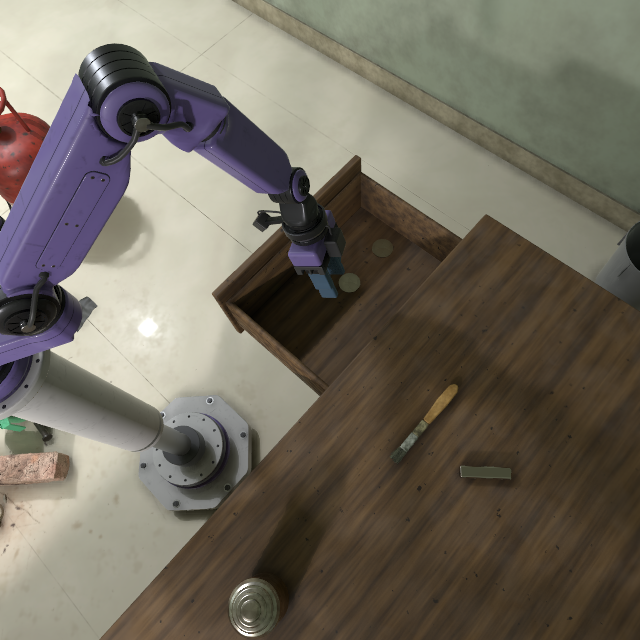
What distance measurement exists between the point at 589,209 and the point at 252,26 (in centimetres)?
174.6

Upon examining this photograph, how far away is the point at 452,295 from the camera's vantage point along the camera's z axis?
91.8 cm

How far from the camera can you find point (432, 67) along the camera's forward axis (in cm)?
188.1

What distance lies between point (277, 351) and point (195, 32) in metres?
2.070

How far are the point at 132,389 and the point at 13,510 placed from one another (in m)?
0.522

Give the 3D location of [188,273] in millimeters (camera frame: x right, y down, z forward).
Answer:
(-502, -178, 1886)

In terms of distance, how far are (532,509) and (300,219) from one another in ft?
1.877

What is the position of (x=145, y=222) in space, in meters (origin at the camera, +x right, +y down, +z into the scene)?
(-0.704, -0.393, 1.993)

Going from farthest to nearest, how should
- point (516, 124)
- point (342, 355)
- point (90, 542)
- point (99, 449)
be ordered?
point (516, 124)
point (99, 449)
point (90, 542)
point (342, 355)

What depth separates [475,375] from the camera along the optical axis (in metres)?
0.858

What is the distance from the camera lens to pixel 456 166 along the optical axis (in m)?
1.968

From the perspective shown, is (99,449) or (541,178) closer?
(99,449)

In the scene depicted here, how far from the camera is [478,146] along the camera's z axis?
1996 millimetres

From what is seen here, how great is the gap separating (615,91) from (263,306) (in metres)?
1.232

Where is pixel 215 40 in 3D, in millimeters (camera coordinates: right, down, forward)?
(-499, -1335, 2359)

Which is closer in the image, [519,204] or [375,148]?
[519,204]

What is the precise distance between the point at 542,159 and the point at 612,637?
1589mm

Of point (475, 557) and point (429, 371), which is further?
point (429, 371)

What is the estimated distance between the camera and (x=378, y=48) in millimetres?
2007

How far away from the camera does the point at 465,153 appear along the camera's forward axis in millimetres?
1988

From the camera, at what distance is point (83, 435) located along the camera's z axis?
95.4cm

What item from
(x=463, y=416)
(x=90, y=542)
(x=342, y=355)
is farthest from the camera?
(x=90, y=542)

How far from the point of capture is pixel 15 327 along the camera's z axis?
58.1cm
